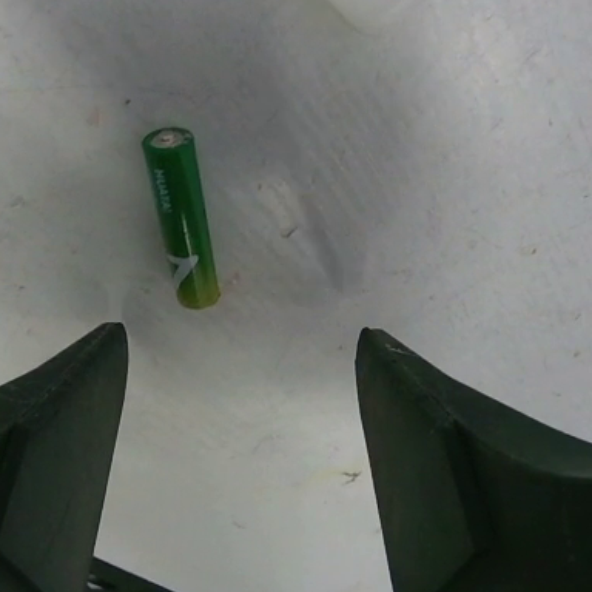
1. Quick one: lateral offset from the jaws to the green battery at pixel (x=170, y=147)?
1.3 cm left.
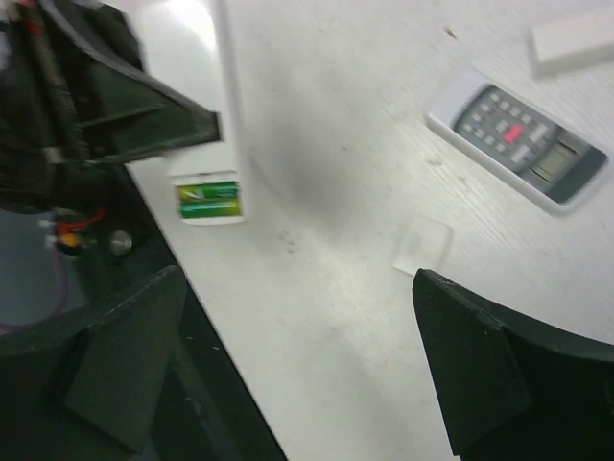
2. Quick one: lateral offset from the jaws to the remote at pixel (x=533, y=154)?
16.9 cm right.
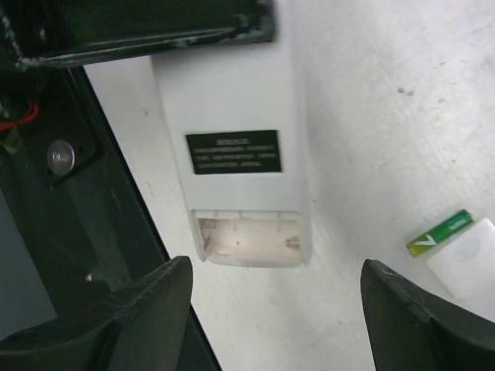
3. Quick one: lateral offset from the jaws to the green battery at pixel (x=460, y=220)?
11.3 cm right.
